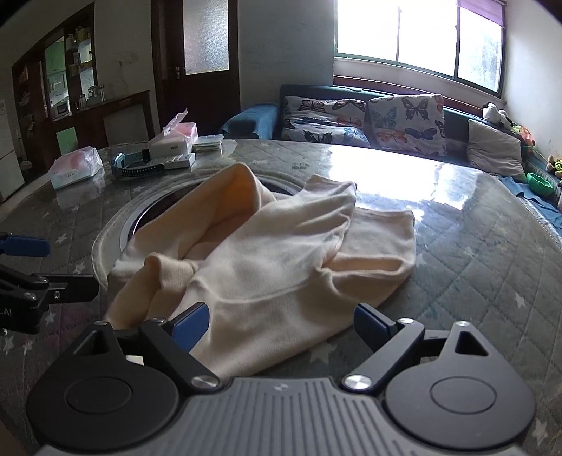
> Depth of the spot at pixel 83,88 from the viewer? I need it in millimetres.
Its depth is about 2014 mm.
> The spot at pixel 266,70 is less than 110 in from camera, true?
yes
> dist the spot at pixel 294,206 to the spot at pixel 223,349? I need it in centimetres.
Roughly 18.1 cm in a straight line.
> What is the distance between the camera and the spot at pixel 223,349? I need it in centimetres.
17.6 cm or so.
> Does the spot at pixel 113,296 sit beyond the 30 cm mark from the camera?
no
